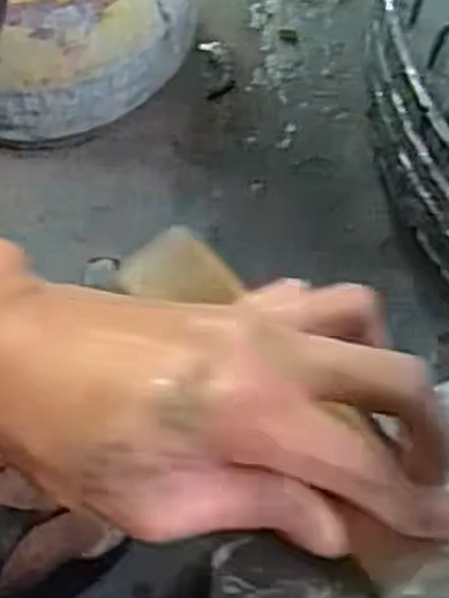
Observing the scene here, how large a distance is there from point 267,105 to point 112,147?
132mm

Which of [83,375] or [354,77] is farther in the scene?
[354,77]

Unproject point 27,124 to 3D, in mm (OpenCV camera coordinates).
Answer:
(-150, -133, 678)

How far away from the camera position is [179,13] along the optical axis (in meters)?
0.670

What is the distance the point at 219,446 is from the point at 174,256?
113 millimetres

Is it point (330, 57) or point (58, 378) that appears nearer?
point (58, 378)

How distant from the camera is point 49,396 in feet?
0.876

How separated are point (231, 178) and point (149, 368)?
1.483ft

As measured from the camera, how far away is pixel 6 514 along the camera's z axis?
1.750 feet

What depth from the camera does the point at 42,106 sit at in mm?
664

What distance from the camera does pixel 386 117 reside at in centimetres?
59.7

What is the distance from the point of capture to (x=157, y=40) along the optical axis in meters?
0.665

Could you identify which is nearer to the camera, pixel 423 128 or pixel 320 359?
pixel 320 359

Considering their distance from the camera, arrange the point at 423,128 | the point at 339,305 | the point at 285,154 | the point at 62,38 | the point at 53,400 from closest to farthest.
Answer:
the point at 53,400, the point at 339,305, the point at 423,128, the point at 62,38, the point at 285,154

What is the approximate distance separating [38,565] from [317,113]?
40.5cm

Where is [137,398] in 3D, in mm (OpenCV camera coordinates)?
(-25, 29, 266)

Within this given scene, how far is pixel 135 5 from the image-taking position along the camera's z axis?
0.611 m

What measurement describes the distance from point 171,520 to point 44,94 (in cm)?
44.2

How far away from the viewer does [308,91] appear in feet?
2.427

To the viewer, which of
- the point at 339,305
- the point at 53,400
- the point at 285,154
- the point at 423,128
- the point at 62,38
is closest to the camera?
the point at 53,400

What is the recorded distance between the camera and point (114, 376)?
0.268 metres

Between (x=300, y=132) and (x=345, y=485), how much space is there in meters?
0.479

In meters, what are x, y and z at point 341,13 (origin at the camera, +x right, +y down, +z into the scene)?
(0.103, -0.251, 0.783)
